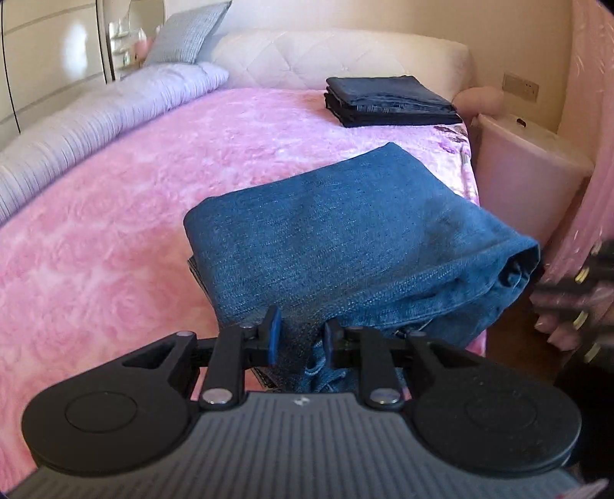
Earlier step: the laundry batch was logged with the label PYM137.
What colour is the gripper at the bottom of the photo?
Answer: The gripper is black.
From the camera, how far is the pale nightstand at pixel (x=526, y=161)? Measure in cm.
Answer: 62.8 centimeters.
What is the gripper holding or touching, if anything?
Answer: The gripper's fingers are at the near edge of a folded piece of blue denim and appear to be touching it.
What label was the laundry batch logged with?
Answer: The laundry batch was logged with the label PYM137.
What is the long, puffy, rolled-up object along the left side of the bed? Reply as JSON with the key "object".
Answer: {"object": "rolled duvet"}
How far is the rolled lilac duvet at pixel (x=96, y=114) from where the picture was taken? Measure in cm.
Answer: 57.5 centimeters.
